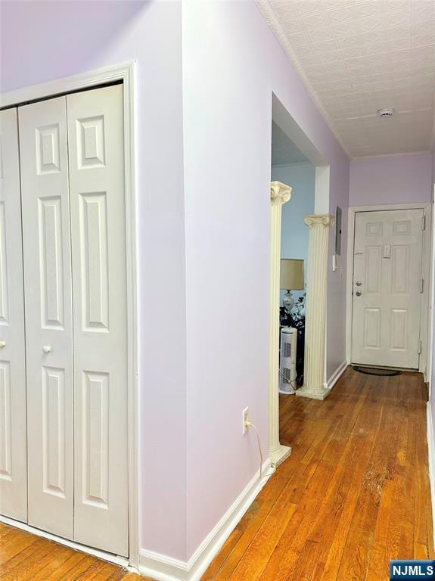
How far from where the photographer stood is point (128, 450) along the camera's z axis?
1688mm

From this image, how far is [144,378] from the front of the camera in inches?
65.0

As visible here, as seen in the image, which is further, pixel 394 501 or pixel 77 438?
pixel 394 501

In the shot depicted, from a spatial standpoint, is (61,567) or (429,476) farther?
(429,476)

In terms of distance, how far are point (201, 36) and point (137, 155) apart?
1.79ft

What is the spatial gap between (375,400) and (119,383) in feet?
9.72

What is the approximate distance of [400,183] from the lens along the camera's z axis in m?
4.95

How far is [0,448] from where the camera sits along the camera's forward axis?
6.72ft

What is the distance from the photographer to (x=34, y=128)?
6.02 feet

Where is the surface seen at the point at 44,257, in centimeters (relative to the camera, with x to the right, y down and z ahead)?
(-78, -15, 186)

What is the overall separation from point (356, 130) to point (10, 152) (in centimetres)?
329

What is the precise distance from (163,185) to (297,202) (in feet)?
12.4

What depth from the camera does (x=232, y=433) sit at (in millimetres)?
1994

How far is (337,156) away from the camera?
4.37 metres

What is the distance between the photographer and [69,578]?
64.1 inches

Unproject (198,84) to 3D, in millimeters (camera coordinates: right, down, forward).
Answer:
(-74, -812, 1617)

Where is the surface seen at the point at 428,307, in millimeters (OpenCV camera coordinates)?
(2313, 187, 4500)

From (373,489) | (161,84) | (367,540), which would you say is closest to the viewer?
(161,84)

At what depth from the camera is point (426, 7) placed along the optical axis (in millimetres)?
2143

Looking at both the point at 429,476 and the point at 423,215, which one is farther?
the point at 423,215

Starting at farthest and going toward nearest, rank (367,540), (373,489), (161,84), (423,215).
(423,215) → (373,489) → (367,540) → (161,84)

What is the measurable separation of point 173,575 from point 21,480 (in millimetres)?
888

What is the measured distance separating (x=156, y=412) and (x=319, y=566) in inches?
37.4
